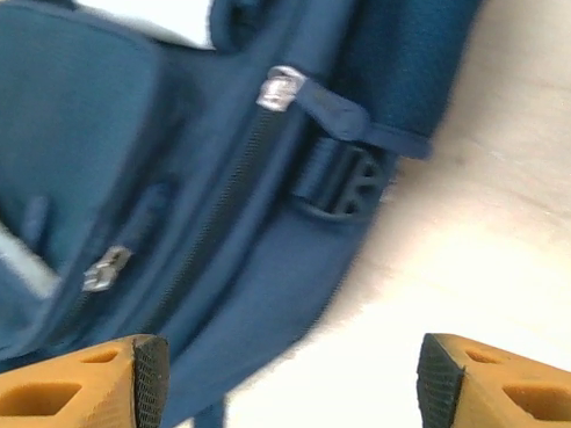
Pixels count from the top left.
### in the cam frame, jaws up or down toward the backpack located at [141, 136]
up

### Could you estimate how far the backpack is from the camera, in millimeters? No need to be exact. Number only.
181

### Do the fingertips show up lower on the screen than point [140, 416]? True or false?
false

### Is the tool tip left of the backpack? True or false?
false

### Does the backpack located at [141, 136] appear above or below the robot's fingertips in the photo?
above

